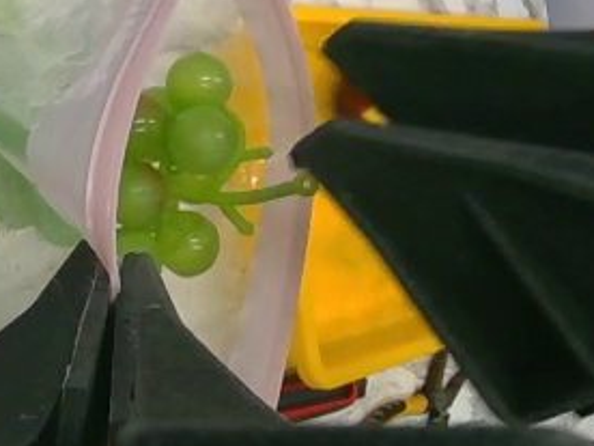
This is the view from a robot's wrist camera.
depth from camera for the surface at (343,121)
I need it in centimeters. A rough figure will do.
Around 19 cm.
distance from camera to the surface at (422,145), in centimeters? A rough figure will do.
Looks like 18 cm.
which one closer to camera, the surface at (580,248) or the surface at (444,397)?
The surface at (580,248) is the nearer one.
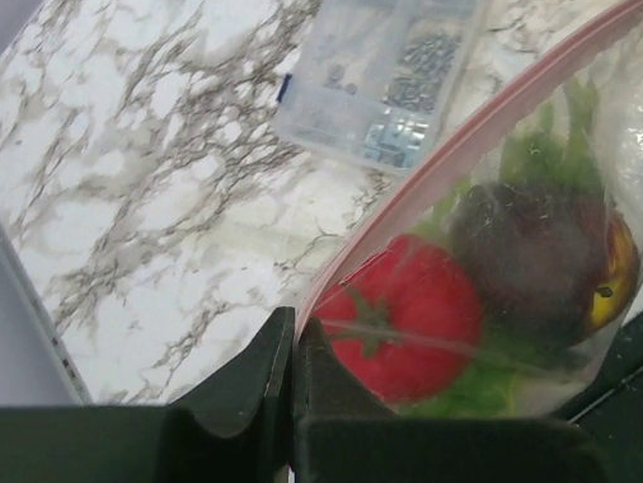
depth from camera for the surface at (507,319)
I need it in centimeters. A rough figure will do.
Around 21 cm.
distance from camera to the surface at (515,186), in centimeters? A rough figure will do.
Looks like 21 cm.
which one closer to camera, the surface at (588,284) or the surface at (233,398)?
The surface at (233,398) is the nearer one.
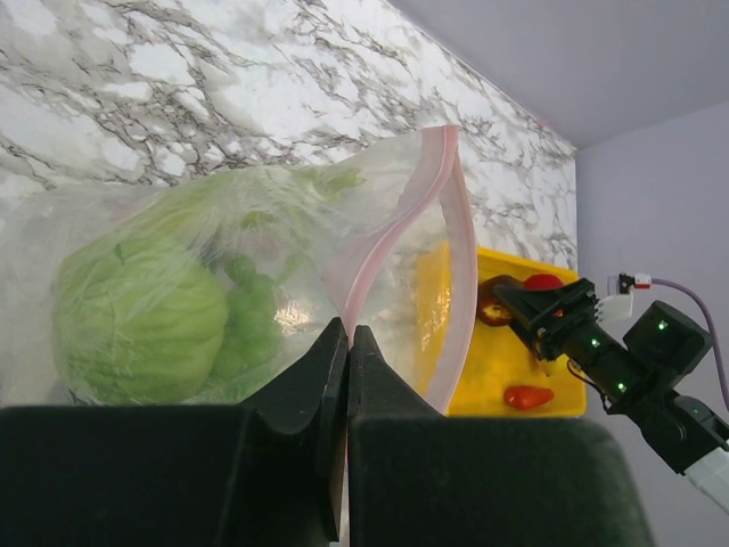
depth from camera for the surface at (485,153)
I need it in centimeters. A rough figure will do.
Around 76 cm.
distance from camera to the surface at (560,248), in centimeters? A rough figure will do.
Looks like 89 cm.
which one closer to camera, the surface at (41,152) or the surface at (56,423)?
The surface at (56,423) is the nearer one.
